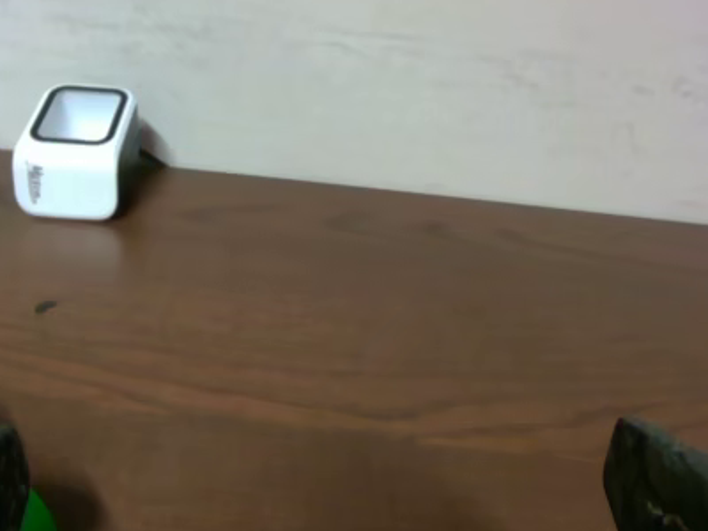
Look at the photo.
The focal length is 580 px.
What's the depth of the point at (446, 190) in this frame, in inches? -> 24.2
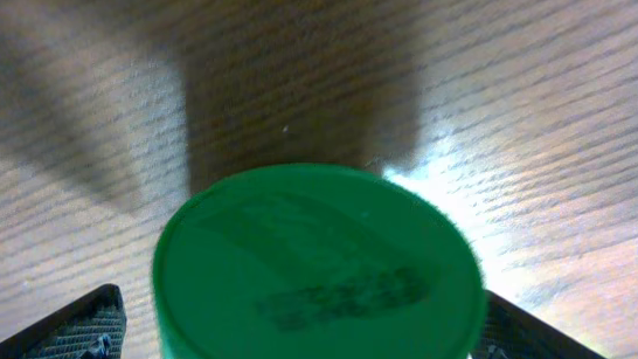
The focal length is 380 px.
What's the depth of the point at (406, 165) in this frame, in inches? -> 4.2
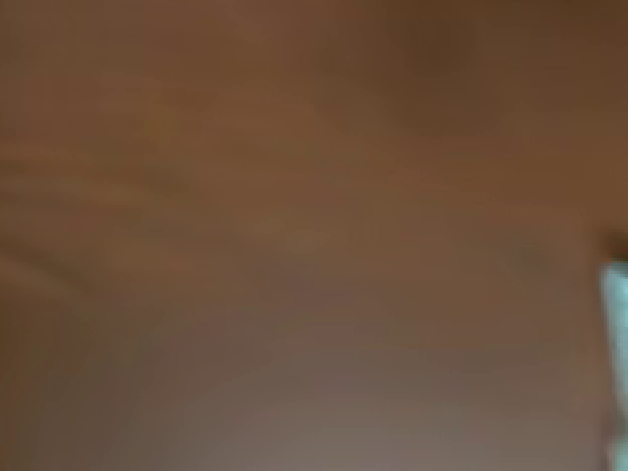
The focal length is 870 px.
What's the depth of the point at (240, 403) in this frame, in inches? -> 12.7
